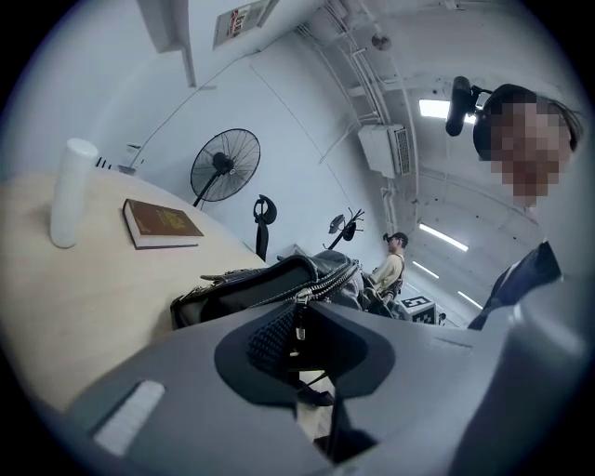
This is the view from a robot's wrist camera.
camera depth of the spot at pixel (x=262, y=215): 0.89 m
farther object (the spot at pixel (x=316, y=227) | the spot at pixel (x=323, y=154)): the spot at pixel (x=316, y=227)
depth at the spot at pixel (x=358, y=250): 3.88 m
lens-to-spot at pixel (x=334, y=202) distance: 2.56 m
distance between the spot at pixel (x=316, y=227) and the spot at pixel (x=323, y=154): 1.28 m
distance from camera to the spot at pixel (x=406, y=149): 1.64 m
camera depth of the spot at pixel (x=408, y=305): 0.22 m
